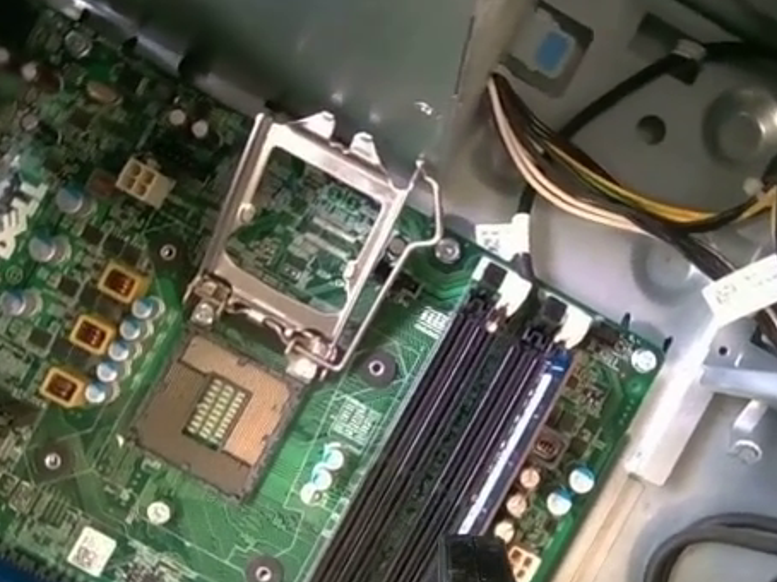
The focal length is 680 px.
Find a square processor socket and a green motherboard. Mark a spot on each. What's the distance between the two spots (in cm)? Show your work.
Square processor socket: pixel (213, 421), depth ≈ 21.2 cm
Green motherboard: pixel (53, 182), depth ≈ 20.9 cm
Difference in the image plane ≈ 9.0 cm
Depth difference = 21.2 - 20.9 = 0.3 cm
Straight-line distance = √(difference in the image plane² + depth difference²) = √(9.0² + 0.3²) = 9.0 cm
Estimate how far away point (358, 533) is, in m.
0.209
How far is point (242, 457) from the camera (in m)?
0.211
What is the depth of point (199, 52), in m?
0.209
